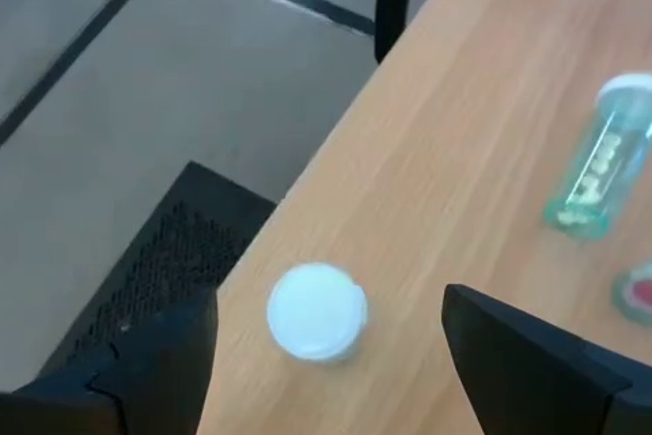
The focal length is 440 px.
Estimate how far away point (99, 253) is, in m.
1.286
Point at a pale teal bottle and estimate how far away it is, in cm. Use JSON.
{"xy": [605, 158], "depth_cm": 17.5}
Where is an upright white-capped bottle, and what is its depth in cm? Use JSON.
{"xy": [314, 309], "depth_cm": 11.9}
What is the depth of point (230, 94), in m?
1.406
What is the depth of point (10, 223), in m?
1.368
